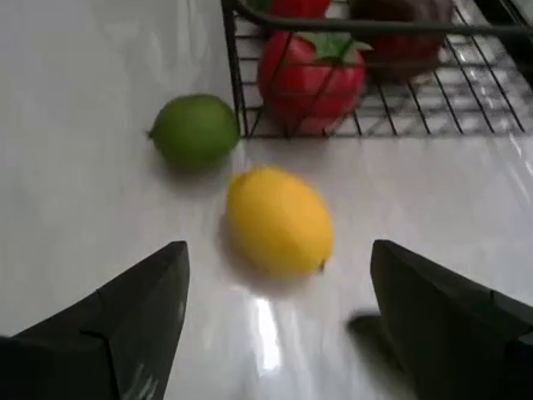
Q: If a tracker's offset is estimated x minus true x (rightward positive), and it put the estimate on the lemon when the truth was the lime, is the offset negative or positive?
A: positive
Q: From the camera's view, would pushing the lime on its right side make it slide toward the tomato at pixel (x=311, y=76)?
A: no
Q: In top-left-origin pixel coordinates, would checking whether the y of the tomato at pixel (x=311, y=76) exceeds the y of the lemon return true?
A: no
